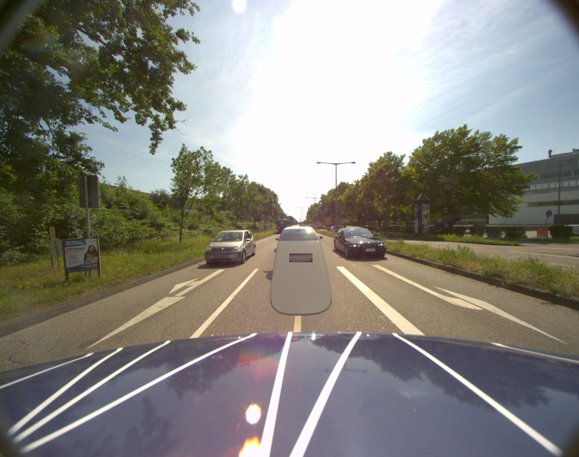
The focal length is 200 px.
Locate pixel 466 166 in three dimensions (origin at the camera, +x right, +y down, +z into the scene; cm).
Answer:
(2245, -827, 2597)

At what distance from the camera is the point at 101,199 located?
1568 cm

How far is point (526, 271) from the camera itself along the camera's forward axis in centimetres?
460

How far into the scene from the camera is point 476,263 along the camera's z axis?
20.4 feet

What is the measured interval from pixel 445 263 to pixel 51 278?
12.1 meters

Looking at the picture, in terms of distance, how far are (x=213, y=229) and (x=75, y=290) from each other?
21940 mm

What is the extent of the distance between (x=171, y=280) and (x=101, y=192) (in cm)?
1546

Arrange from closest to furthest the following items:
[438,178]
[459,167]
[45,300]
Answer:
[45,300] < [459,167] < [438,178]

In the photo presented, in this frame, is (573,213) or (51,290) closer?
(51,290)

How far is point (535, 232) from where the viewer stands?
19.0 metres

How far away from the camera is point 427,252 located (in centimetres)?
853

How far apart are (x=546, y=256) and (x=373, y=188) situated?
2406 cm

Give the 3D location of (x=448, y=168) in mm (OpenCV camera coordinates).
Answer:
(22407, -8773, 28779)

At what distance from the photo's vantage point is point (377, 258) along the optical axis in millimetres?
9494

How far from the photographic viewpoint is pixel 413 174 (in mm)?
30180

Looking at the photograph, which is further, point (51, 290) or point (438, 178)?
point (438, 178)

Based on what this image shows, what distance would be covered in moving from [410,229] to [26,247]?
151 feet

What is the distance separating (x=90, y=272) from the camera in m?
5.64

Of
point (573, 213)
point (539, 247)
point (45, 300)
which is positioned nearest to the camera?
point (45, 300)

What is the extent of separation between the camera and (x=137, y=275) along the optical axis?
646 centimetres

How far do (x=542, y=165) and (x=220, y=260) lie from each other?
122207 mm

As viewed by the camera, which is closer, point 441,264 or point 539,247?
point 441,264

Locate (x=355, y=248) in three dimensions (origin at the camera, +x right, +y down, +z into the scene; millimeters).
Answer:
(2965, 798, 9356)
